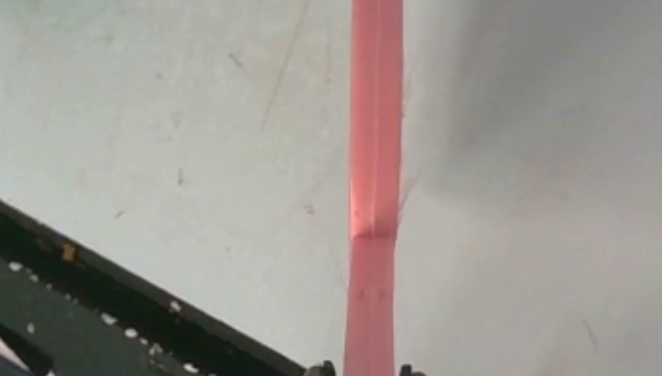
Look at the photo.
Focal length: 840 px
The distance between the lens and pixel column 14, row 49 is 0.369 m.
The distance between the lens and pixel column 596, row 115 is 0.280 m.
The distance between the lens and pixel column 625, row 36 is 0.269 m.
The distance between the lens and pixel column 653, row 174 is 0.278 m.
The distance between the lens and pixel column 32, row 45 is 0.365 m.
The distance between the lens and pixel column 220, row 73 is 0.333 m.
